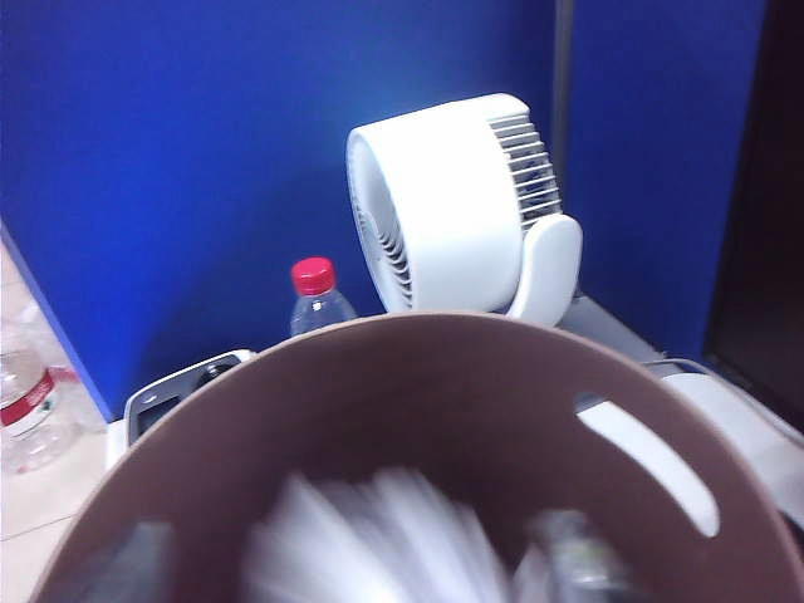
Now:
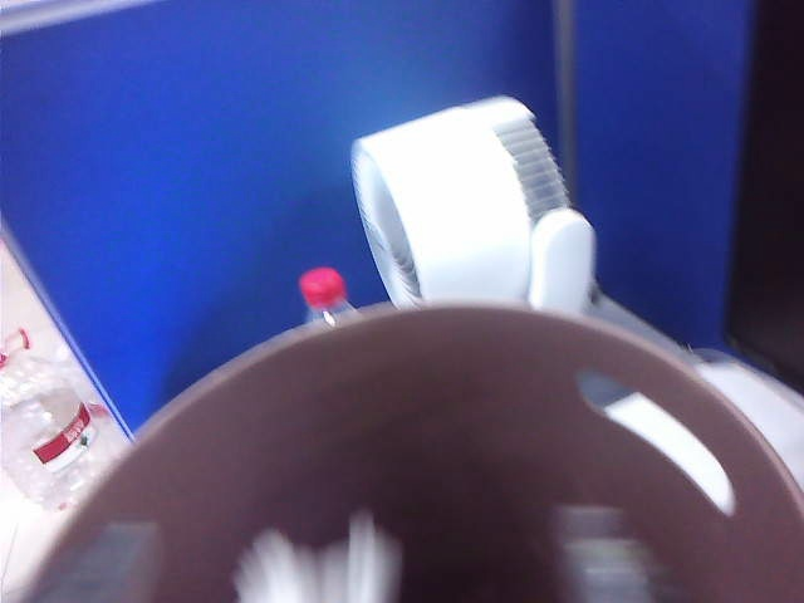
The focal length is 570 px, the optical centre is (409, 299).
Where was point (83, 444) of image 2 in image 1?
[45, 408]
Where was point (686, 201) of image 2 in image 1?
[673, 211]
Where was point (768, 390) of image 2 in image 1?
[736, 398]
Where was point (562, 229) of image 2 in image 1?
[552, 230]
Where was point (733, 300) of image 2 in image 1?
[717, 318]
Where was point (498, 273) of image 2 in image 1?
[487, 271]
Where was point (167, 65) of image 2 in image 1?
[163, 36]
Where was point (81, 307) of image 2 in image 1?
[60, 278]
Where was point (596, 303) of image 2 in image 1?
[576, 302]
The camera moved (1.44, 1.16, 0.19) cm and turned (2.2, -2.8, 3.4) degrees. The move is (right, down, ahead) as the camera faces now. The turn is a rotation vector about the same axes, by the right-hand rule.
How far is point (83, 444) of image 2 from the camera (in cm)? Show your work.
In image 1: (45, 408)
Lens distortion: small
With the camera's turn undone = (45, 408) rotated by (-2.2, 2.8, -3.4) degrees = (88, 448)
Disparity in x = 88 - 83 = 5 px, too small to triangulate
Depth ~ 131.5 cm
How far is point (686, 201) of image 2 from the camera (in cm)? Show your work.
In image 1: (673, 211)
Lens distortion: small
With the camera's turn undone = (673, 211) rotated by (-2.2, 2.8, -3.4) degrees = (701, 215)
Disparity in x = 701 - 686 = 15 px
Pixels from centre = 701 - 409 = 292 px
Depth = (focal length * move right - pixels from centre * move ahead) / disparity = (570 * 1.44 - 292 * 0.19) / 15 = (820.8 - 55.48) / 15 = 765.32 / 15 = 51.0 cm
